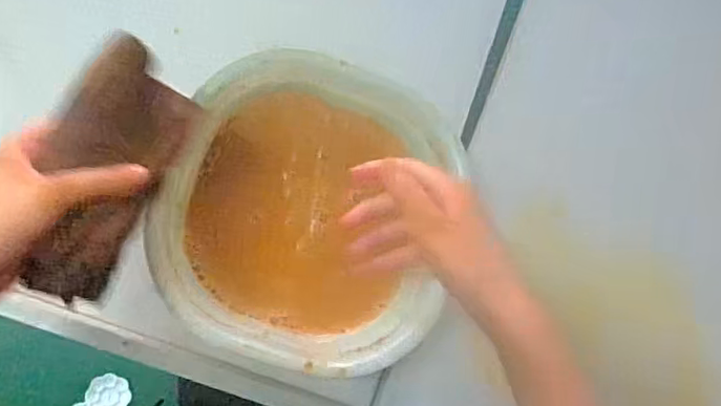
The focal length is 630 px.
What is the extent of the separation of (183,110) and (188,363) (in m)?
0.22

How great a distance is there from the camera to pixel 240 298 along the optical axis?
1.708 ft

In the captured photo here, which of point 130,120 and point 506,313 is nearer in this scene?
point 506,313

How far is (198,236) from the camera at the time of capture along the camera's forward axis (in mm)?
507

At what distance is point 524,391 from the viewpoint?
1.153 feet

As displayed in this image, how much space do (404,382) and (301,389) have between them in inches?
3.60

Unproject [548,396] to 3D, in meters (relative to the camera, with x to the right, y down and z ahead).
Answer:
(0.098, 0.104, 0.342)

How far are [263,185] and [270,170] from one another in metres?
0.01

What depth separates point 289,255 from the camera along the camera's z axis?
534 millimetres

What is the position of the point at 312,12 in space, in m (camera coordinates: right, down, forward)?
(-0.077, -0.281, 0.943)

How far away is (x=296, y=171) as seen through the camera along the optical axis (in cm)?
53.2

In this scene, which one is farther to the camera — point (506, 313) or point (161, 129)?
point (161, 129)

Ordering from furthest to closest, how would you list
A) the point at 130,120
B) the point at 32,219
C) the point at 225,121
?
the point at 225,121
the point at 130,120
the point at 32,219

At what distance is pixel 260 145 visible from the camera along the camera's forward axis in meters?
0.52

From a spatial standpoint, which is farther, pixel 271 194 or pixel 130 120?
pixel 271 194

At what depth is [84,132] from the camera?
37.7cm

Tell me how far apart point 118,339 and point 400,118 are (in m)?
0.29

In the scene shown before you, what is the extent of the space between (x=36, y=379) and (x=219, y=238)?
837 millimetres

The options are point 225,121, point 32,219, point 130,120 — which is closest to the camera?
point 32,219

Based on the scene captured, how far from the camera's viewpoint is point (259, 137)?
52.0 cm

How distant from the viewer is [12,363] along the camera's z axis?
1.10 meters

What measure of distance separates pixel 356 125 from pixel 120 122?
204mm

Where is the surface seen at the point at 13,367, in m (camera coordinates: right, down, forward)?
(-0.647, 0.306, 1.098)
